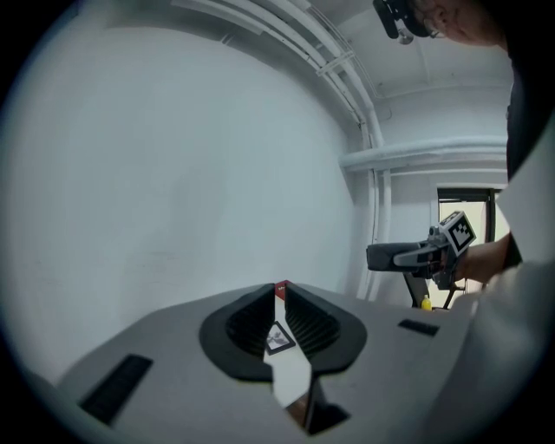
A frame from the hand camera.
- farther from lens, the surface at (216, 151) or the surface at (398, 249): surface at (216, 151)
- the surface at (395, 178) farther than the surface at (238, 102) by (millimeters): 691
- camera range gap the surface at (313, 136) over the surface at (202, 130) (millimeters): 567
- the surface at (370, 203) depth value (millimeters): 1411
